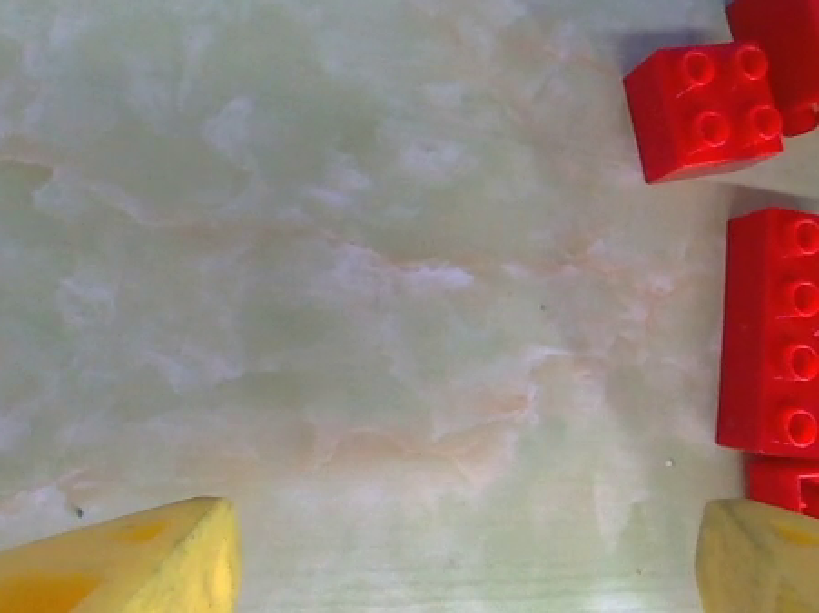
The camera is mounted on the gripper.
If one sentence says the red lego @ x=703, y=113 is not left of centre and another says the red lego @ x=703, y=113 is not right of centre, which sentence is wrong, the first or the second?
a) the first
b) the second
b
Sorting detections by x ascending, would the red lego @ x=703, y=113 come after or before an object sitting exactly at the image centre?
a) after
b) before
a
